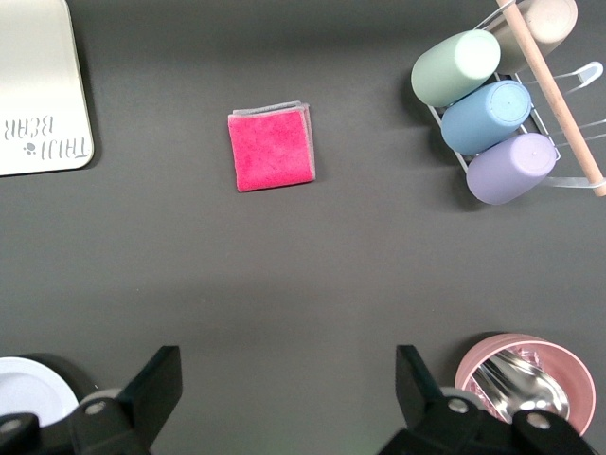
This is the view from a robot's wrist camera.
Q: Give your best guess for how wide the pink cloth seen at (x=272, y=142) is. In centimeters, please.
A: 12.1 centimeters.
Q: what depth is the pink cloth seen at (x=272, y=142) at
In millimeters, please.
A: 555 millimeters.
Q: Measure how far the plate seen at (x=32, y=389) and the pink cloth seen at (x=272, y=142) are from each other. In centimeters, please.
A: 60.0 centimeters.
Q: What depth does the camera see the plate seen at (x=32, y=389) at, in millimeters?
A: 637 millimeters.
